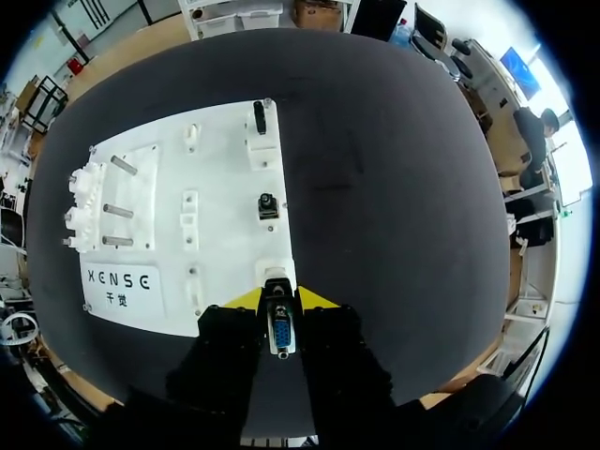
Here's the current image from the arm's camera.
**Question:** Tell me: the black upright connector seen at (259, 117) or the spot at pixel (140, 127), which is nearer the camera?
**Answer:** The black upright connector seen at (259, 117)

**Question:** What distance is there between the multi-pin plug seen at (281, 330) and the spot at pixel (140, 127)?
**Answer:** 11.2 inches

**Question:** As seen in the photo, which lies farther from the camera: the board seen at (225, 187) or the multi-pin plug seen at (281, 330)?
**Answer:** The board

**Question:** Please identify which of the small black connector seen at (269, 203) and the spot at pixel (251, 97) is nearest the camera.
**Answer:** The small black connector seen at (269, 203)

